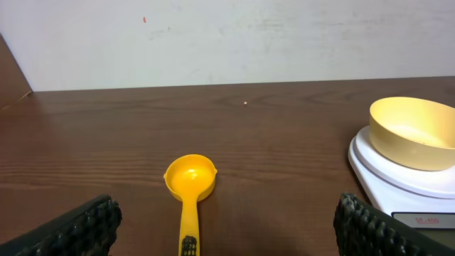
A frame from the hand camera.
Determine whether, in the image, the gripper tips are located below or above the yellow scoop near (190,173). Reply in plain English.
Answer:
In the image, the gripper tips are below the yellow scoop near (190,173).
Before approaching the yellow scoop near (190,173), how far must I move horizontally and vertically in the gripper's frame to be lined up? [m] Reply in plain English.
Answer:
In the end effector's frame, pointing the fingers straight at the yellow scoop near (190,173) calls for a shift of 0.054 metres left and 0.125 metres down.
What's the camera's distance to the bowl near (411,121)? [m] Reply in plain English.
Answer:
The bowl near (411,121) lies at roughly 0.331 metres from the camera.
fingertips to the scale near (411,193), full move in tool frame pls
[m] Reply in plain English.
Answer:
Measured from the fingertips in gripper coordinates, the scale near (411,193) lies 0.212 metres right, 0.112 metres down and 0.135 metres forward.
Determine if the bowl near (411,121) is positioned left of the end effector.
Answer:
No
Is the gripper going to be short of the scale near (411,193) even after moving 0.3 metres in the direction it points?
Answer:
No
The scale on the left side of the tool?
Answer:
No
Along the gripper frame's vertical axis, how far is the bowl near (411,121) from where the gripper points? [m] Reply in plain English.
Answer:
In the gripper's own frame, the vertical correction needed to align with the bowl near (411,121) is 0.064 metres down.
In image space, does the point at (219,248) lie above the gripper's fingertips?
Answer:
No.
